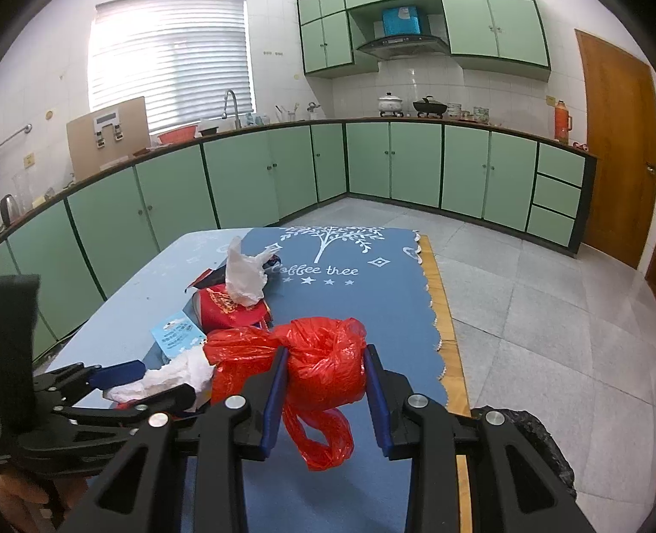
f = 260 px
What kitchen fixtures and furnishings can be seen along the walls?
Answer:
Green cabinets, dark countertop, faucet, range hood, window with blinds
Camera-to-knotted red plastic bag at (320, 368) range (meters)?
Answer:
roughly 0.10 meters
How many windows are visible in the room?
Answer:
There is one window visible.
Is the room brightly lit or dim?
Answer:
Brightly lit
